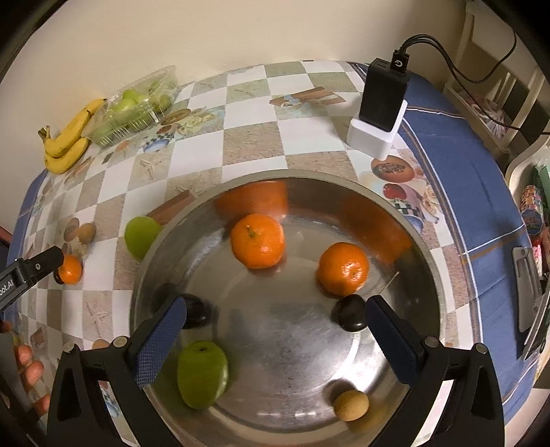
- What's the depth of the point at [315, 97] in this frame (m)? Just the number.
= 0.245
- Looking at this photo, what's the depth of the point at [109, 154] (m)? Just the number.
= 0.257
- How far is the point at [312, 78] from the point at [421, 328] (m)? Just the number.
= 0.354
